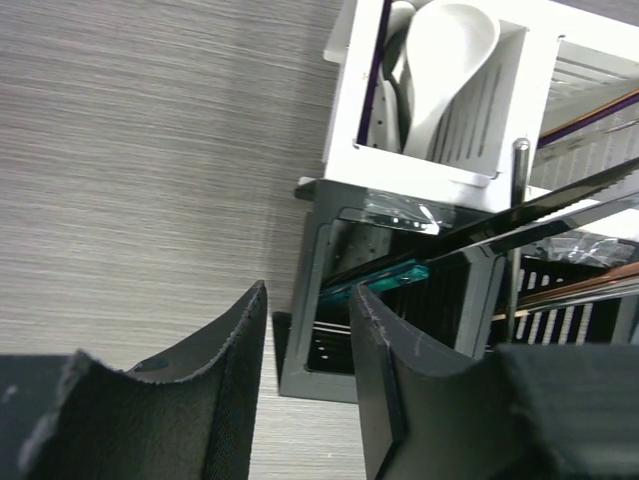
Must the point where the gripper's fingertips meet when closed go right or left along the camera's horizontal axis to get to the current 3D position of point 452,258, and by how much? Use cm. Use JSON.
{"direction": "right", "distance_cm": 6.9}

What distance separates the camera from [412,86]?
21.3 centimetres

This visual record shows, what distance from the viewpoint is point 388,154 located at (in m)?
0.185

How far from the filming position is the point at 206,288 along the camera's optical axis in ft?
1.007

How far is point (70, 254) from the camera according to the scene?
0.290 meters

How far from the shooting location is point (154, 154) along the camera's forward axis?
0.291 metres

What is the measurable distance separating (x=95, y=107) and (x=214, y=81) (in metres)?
0.088

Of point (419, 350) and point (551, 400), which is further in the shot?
point (419, 350)

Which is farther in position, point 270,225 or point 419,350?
point 270,225

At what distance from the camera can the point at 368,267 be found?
23.1 centimetres

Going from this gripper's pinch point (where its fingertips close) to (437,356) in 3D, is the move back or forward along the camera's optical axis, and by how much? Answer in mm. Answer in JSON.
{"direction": "back", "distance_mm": 71}

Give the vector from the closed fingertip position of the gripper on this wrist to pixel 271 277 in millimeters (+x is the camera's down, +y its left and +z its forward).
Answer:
(10, 36, 164)

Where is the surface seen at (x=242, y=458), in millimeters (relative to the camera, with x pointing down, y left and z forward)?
(49, 18, 89)

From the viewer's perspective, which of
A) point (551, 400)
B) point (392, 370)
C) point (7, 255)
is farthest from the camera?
point (7, 255)

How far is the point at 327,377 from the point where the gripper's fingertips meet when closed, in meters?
0.065

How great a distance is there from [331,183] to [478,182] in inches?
2.87

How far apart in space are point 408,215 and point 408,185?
1.4 cm

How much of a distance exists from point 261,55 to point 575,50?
0.205 m

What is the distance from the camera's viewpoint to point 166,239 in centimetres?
29.9

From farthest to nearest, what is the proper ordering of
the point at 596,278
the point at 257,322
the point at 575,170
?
the point at 575,170 → the point at 596,278 → the point at 257,322

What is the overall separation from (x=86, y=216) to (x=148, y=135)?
2.98 inches

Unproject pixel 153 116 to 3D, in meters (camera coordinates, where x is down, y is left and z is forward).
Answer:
(-0.093, 0.124, 0.288)

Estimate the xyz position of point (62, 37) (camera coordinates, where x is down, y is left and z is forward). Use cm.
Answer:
(-14.5, 18.3, 27.4)

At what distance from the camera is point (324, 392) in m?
0.193

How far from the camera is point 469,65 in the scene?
0.637ft

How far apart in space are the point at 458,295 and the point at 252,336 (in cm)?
13.6

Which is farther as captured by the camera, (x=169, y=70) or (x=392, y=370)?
(x=169, y=70)
